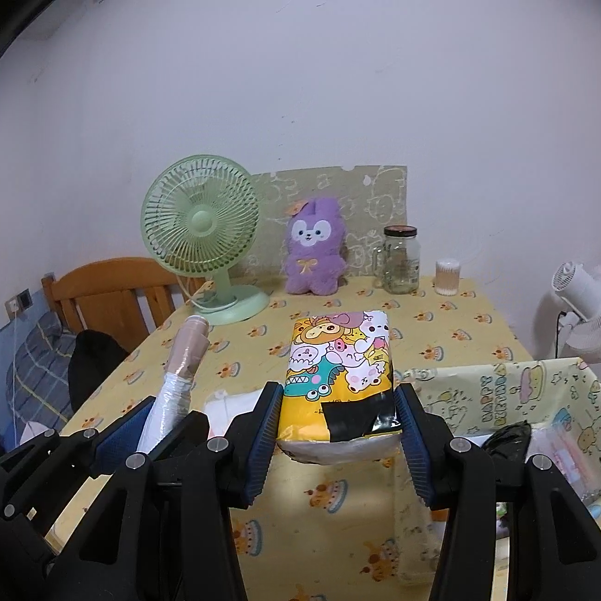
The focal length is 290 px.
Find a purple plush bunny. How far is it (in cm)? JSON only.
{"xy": [313, 250], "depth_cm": 59.5}
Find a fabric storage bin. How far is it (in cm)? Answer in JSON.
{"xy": [567, 402], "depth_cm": 21.0}
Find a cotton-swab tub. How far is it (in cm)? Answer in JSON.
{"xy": [447, 275], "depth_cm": 57.8}
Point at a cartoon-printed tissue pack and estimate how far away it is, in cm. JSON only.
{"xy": [341, 370], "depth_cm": 12.2}
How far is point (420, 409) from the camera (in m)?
0.10
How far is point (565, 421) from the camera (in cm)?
20.7
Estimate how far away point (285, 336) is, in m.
0.48
